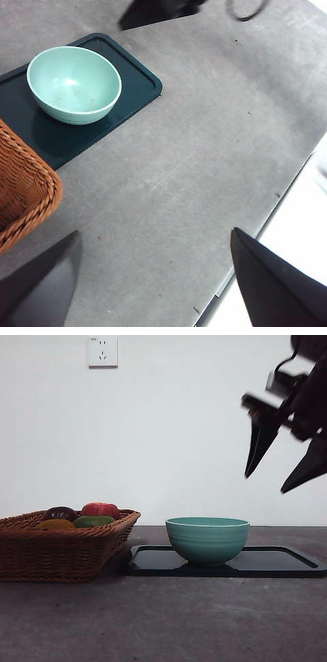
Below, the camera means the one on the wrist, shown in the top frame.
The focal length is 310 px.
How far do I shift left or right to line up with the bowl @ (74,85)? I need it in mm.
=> left 127
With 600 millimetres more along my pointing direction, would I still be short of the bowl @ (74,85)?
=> Nope
